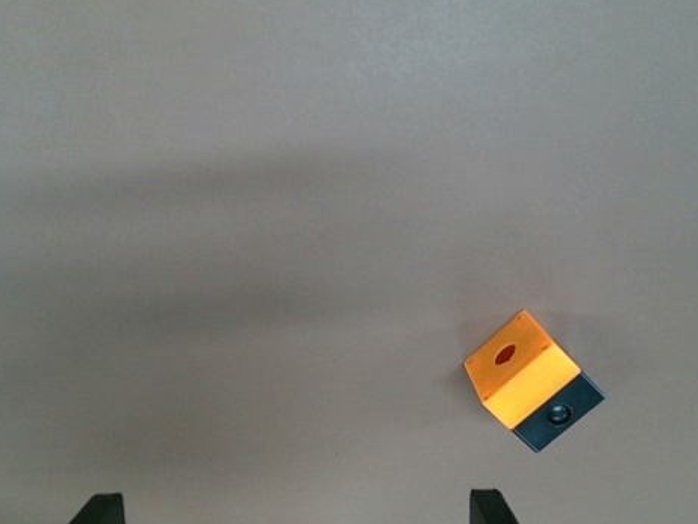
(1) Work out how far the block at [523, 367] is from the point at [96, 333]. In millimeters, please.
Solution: 357
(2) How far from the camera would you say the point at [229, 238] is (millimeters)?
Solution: 481
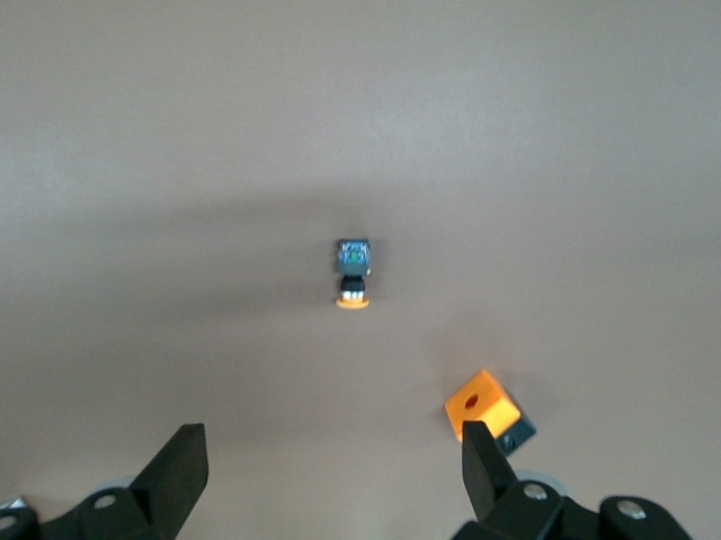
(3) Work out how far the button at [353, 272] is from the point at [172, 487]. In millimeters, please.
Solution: 387
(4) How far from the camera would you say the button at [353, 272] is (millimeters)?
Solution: 504
